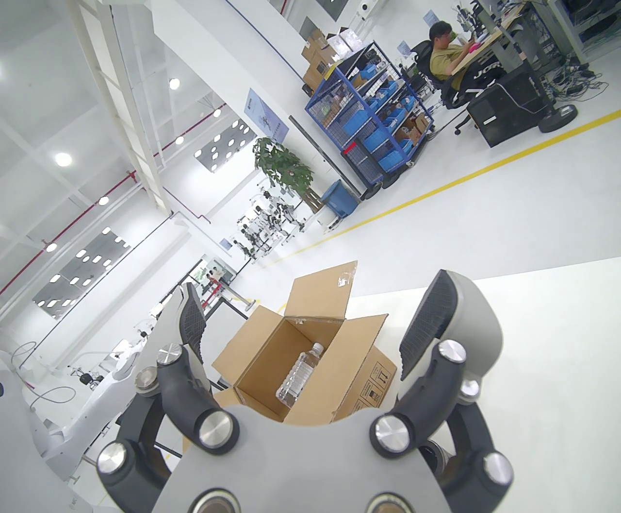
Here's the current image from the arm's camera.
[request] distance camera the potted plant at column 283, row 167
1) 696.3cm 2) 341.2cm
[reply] 2)
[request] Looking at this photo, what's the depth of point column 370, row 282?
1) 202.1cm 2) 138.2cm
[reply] 1)
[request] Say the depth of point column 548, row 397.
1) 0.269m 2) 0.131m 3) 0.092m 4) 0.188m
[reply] 1)
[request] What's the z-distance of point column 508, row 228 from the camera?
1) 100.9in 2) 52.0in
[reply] 2)
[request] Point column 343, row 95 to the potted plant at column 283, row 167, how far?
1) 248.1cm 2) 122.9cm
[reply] 2)
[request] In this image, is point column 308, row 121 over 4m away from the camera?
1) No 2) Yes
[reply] 1)
